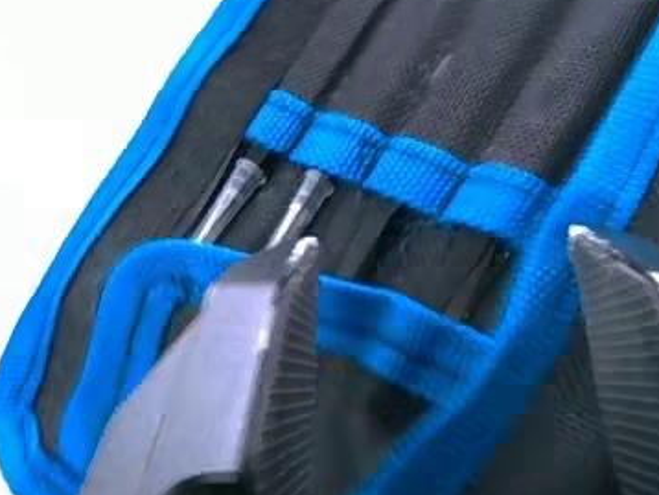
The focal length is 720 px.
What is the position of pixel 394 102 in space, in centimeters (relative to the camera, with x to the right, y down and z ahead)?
(1.2, -2.6, 12.5)

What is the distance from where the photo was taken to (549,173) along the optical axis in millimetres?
107

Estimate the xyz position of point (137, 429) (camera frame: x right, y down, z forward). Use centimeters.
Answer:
(-1.6, 1.5, 6.3)

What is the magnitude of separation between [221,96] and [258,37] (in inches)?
0.59

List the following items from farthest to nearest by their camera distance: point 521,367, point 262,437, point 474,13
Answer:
point 474,13
point 521,367
point 262,437

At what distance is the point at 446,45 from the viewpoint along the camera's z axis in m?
0.125

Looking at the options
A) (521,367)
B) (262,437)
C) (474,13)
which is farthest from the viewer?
(474,13)

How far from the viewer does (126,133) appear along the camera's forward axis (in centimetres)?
17.4

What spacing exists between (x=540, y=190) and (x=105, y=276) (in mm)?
81

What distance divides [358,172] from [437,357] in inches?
1.45

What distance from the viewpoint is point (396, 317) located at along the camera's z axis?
108 mm

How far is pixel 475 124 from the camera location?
0.380ft

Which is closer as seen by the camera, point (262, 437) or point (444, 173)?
point (262, 437)

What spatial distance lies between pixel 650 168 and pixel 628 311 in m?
0.033

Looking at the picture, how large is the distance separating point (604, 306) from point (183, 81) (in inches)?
4.24

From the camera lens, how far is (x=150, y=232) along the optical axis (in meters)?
0.141

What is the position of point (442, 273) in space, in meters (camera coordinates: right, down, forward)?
(0.017, 0.004, 0.110)

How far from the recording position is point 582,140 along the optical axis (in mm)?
108

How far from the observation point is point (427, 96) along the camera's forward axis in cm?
12.2

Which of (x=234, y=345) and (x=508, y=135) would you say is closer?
(x=234, y=345)

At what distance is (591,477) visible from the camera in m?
0.087

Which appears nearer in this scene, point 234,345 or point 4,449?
point 234,345

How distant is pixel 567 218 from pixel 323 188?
43mm
